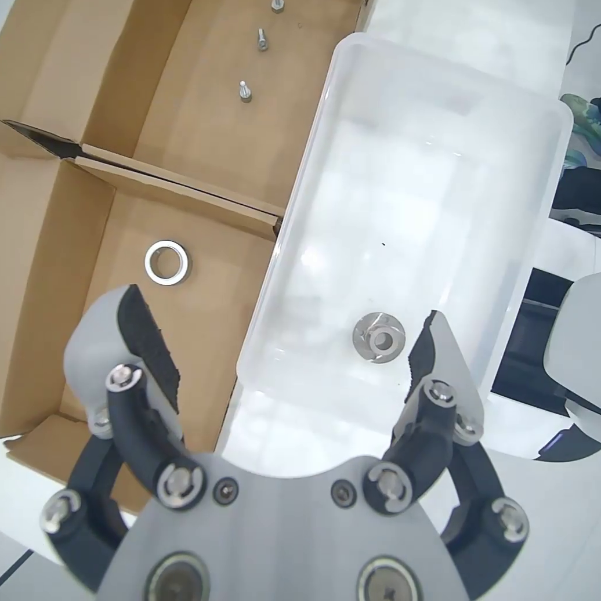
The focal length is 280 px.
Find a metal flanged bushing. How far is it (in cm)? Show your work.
Location: (152, 255)
Edge pixels: (144, 262), (189, 262)
Size in pixels = 189 - 144 = 45 px
Actual size ~ 5.2 cm
Depth = focal length * actual size / size in pixels = 280 * 5.2 / 45 = 32.4 cm
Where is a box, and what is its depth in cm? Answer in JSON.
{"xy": [116, 131], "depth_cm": 28.3}
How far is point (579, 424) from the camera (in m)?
0.324
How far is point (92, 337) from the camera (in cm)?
8.3
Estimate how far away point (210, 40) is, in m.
0.302
